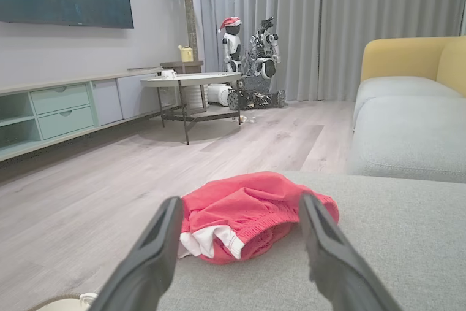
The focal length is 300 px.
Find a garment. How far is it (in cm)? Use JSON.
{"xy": [245, 214], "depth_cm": 36.2}
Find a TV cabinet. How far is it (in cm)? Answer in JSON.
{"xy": [11, 116], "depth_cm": 170.1}
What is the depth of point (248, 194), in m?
0.372
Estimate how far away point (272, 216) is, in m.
0.357
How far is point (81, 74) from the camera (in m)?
2.308
